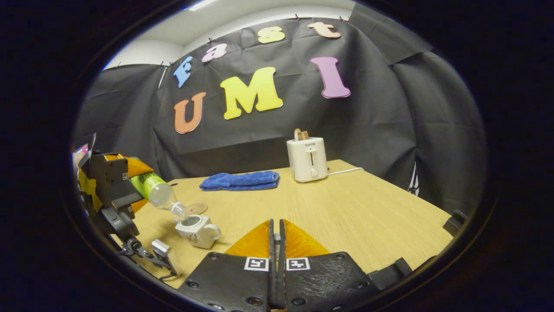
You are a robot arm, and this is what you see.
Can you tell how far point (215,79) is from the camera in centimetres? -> Roughly 74.2 cm.
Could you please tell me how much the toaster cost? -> Sorry, the photo can't show that.
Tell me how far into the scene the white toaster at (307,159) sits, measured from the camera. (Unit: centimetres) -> Roughly 46.5 cm.
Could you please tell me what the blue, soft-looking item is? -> It looks like a folded blue towel.
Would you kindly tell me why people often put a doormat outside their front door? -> People use a doormat to wipe dirt and water off their shoes before going inside.
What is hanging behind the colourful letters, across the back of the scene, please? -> Black fabric sheeting.
